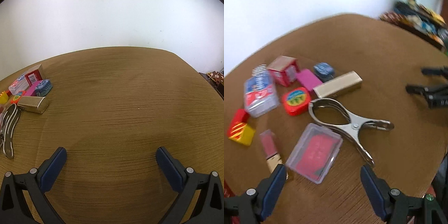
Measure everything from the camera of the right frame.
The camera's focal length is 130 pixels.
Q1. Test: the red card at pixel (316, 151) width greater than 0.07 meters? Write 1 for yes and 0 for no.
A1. 0

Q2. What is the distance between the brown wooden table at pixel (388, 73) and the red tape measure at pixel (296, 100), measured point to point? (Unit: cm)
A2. Roughly 19.7 centimeters.

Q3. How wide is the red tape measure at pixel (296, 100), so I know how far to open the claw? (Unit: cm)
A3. Probably around 4.7 centimeters.

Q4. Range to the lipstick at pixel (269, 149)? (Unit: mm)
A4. Estimated at 174 millimeters.

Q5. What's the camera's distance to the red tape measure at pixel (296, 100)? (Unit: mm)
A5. Close to 203 millimeters.

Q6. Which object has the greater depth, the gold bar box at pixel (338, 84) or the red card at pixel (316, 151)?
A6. It's the gold bar box.

